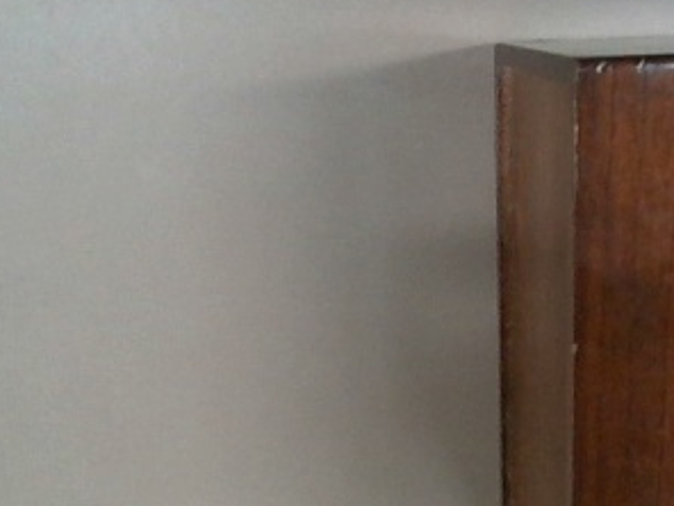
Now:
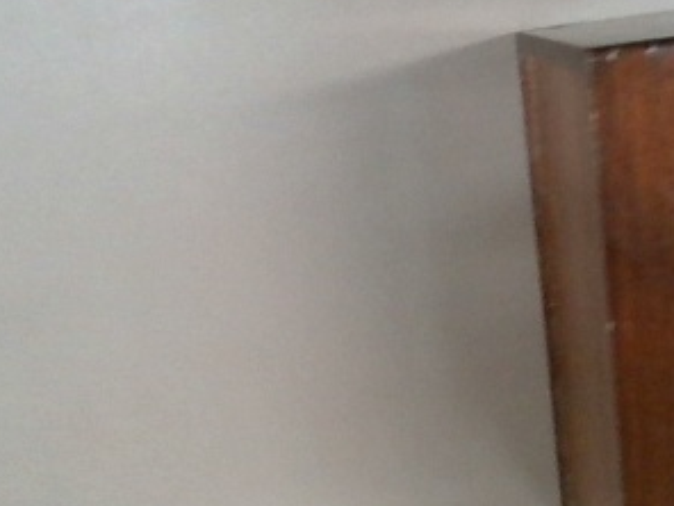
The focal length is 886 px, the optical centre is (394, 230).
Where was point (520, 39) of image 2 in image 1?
[499, 50]
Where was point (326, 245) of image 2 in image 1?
[282, 244]
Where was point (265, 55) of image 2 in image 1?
[235, 43]
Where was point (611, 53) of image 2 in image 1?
[599, 65]
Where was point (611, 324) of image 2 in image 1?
[575, 347]
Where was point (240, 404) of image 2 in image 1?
[178, 403]
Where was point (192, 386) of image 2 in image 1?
[129, 381]
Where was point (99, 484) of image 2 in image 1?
[21, 477]
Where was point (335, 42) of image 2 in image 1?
[309, 36]
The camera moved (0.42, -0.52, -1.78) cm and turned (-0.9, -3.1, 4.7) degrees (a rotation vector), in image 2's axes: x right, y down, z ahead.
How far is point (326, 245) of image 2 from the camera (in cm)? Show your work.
Same point in image 1: (282, 244)
Lens distortion: small
Corrected for the turn = (282, 244) rotated by (0.9, 3.1, -4.7) degrees = (331, 237)
Disparity in y = 237 - 245 = -8 px, too small to triangulate
Estimated depth ≈ 57.8 cm
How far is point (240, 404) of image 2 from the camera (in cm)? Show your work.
Same point in image 1: (178, 403)
Lens distortion: small
Corrected for the turn = (178, 403) rotated by (0.9, 3.1, -4.7) degrees = (243, 402)
Disparity in x = 243 - 240 = 3 px, too small to triangulate
Estimated depth ≈ 60.5 cm
